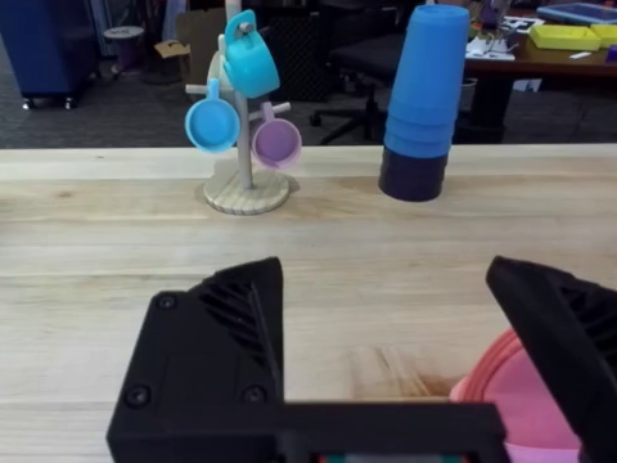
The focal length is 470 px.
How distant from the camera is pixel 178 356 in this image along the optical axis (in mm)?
110

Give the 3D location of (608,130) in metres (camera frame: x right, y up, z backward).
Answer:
(1.784, 0.601, -2.909)

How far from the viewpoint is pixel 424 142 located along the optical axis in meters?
0.508

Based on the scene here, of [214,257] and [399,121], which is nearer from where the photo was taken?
[214,257]

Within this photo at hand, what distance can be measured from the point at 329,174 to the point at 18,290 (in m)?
0.367

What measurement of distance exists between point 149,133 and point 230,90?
8.054 feet

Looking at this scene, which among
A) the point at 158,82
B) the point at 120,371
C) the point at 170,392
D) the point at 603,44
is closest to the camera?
the point at 170,392

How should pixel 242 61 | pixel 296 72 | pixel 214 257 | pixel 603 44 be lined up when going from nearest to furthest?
pixel 242 61 < pixel 214 257 < pixel 603 44 < pixel 296 72

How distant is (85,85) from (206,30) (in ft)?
3.551

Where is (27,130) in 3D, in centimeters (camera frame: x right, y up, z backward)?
(-168.0, 60.4, -270.9)

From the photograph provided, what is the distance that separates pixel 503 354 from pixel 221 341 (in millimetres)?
213

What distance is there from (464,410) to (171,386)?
2.39 inches

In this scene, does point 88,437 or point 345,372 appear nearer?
point 88,437

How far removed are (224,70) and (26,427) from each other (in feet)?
1.098

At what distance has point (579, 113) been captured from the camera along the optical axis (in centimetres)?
310.9

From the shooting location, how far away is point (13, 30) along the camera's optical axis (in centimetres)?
264.6

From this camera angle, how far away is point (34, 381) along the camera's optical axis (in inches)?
13.16

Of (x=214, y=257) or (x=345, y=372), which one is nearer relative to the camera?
(x=345, y=372)

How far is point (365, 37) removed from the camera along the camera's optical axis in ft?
7.888

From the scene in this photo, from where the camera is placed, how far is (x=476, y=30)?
1.422m

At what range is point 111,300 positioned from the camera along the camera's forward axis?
1.325 feet

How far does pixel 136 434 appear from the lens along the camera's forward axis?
0.299ft

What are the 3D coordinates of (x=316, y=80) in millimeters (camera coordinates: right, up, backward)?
(53, 1006, -3138)
